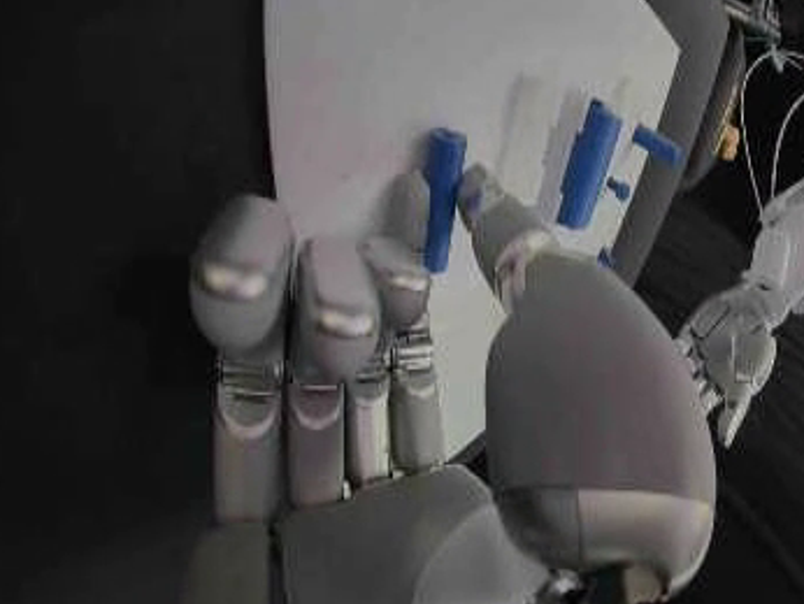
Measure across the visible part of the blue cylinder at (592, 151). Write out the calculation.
Physical span ≈ 6.3 cm
Endpoints: (567, 227), (606, 110)
Apparent span = √((606 - 567)² + (227 - 110)²) = 123 px
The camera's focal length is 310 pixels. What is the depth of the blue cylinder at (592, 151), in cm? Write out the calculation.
Distance from the camera = focal length × physical span / apparent span = 310 × 6.3 / 123 = 15.9 cm
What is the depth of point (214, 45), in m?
0.07
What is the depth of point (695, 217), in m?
1.81
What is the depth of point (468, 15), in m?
0.11
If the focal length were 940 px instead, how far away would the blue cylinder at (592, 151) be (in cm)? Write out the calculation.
Distance from the camera = focal length × physical span / apparent span = 940 × 6.3 / 123 = 48.1 cm
